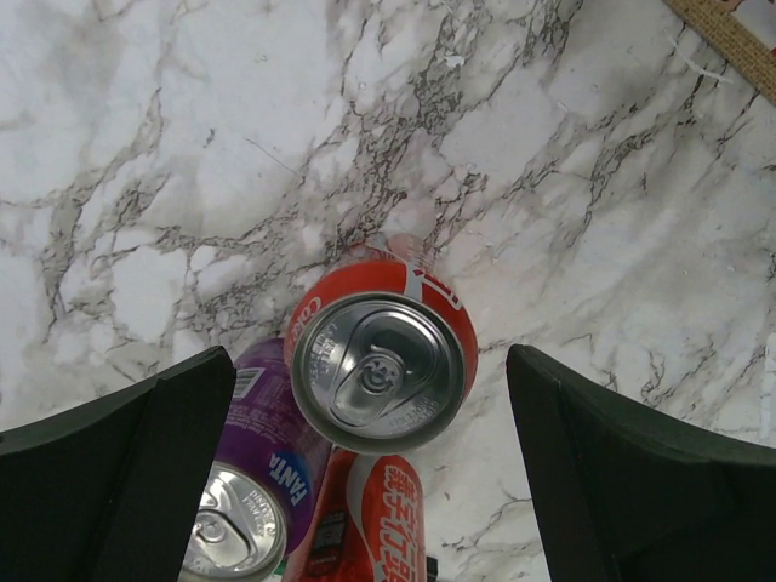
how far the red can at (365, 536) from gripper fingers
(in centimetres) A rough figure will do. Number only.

10

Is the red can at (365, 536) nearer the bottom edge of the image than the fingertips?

yes

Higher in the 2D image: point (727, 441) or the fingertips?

the fingertips

